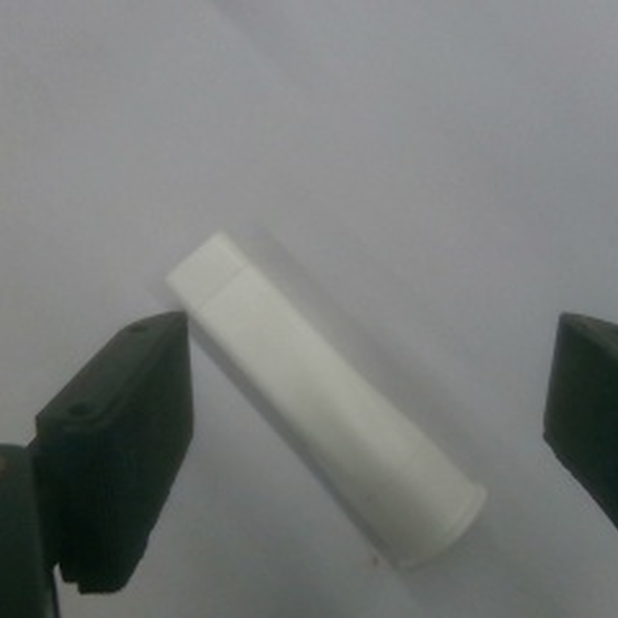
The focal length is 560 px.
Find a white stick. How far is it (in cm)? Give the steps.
Location: (328, 415)
Endpoints: (179, 269), (453, 541)
Apparent span = sqrt((453 - 179)^2 + (541 - 269)^2) = 386 px
Actual span ≈ 8.8 cm
Depth = focal length * actual span / apparent span = 560 * 8.8 / 386 = 12.8 cm
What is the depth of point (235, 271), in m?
0.134
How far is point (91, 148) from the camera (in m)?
0.162
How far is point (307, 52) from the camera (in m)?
0.167
